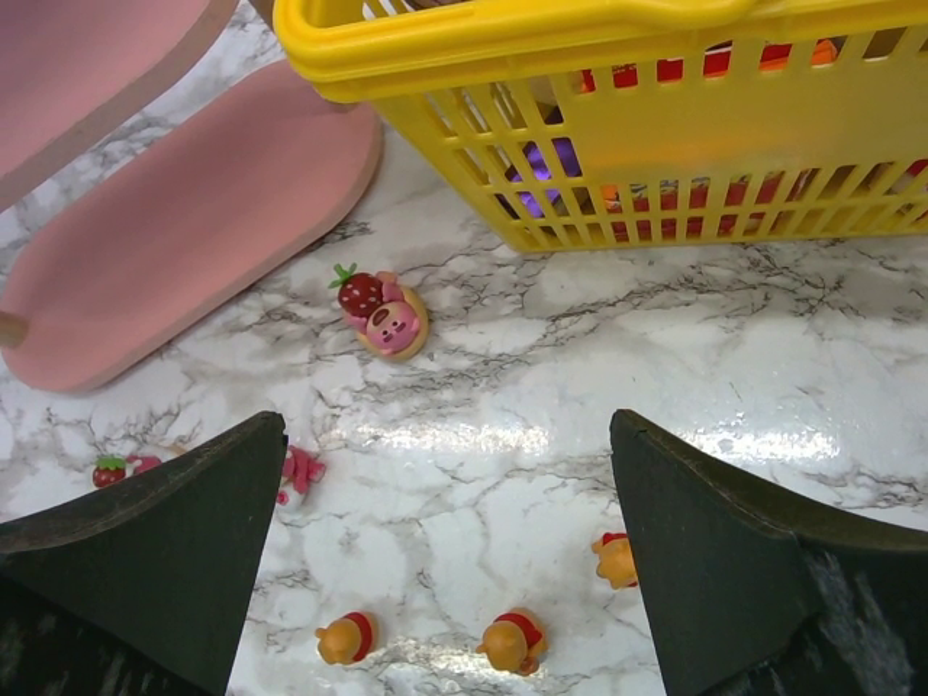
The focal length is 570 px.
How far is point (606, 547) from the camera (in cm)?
31.3
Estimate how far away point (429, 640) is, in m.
0.363
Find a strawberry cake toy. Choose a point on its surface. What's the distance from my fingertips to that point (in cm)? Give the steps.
Where the fingertips would meet: at (444, 426), depth ≈ 14.9 cm
Strawberry cake toy: at (387, 315), depth ≈ 38.8 cm
Forward = object depth − fingertip depth = 38.8 − 14.9 = 23.9 cm
Right of the fingertips ≈ -4.8 cm
Down from the fingertips ≈ -4.4 cm
Straight-line distance = √(forward² + right² + down²) = √(23.9² + (-4.8)² + (-4.4)²) = 24.8 cm
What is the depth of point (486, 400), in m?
0.393
